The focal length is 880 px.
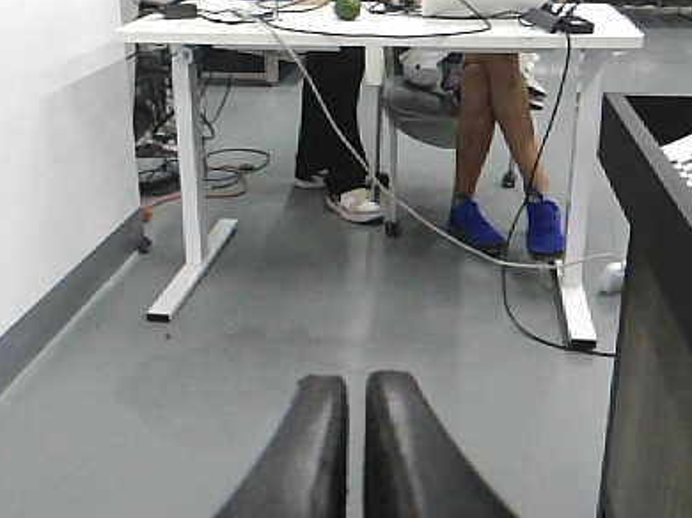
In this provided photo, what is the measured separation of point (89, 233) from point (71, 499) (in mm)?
900

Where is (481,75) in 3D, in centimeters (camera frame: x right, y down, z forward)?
(37.8, -51.5, 243.4)

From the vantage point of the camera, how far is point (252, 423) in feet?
6.04

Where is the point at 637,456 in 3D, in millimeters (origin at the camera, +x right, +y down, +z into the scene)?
(400, 271, 1224)

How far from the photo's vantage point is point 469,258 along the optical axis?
2.62 meters

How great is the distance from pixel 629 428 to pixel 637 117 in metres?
0.45

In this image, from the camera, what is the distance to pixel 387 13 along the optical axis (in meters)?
2.15

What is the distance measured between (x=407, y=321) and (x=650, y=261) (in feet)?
4.29

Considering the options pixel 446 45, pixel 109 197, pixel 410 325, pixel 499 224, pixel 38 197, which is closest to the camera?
pixel 446 45

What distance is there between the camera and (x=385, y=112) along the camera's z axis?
2.82 m

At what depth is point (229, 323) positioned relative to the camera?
2258mm

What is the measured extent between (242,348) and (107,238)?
1.942ft

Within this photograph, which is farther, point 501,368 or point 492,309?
point 492,309

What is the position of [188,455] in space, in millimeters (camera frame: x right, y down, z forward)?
(-309, 384, 1747)

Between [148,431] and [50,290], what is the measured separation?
537mm

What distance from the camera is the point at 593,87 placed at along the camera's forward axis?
2081mm

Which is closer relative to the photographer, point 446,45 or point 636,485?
point 636,485

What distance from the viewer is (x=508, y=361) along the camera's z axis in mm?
2073

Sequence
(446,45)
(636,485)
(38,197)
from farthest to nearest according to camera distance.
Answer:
(38,197), (446,45), (636,485)

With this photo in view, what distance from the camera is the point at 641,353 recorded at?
121.0 centimetres

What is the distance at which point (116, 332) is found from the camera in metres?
2.21

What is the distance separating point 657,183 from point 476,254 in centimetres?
170.5

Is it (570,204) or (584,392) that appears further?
(570,204)
